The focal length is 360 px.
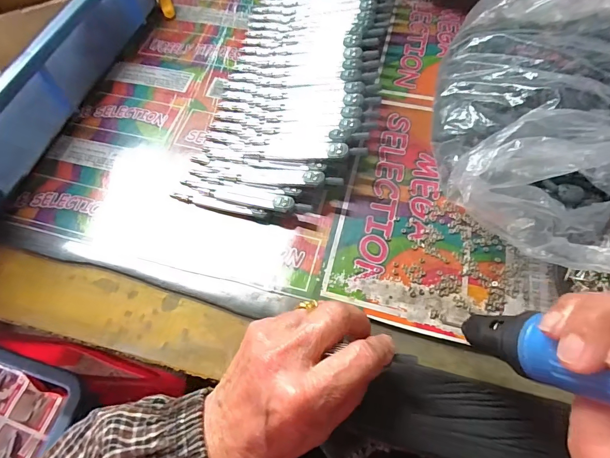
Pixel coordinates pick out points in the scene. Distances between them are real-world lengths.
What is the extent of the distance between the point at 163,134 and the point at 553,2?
0.373m

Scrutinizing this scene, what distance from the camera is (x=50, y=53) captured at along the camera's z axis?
323mm

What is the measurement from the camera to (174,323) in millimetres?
280

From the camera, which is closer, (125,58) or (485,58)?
(485,58)

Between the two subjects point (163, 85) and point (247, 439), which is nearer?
point (247, 439)

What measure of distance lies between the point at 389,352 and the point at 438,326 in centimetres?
7.4

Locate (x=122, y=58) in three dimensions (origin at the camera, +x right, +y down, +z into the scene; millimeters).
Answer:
(-209, -196, 412)

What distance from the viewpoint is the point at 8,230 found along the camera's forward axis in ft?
1.036

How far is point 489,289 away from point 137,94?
392mm

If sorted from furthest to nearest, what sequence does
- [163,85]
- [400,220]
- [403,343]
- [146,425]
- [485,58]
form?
[163,85] → [485,58] → [400,220] → [403,343] → [146,425]

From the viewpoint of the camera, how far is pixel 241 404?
19.6 cm

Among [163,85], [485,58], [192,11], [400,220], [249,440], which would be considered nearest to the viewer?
[249,440]

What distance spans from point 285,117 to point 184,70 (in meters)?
0.153

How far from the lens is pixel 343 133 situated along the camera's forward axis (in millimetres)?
307

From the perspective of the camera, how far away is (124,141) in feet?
1.194

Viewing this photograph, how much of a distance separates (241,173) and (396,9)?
0.297 metres

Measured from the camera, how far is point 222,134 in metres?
0.354

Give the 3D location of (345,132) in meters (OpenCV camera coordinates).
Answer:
(0.034, -0.081, 0.308)

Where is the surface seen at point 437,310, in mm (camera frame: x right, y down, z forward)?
(100, 61, 276)

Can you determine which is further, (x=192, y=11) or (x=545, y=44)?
(x=192, y=11)

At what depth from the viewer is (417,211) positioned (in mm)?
316

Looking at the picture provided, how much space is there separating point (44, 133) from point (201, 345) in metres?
0.259

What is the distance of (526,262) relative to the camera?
292 mm
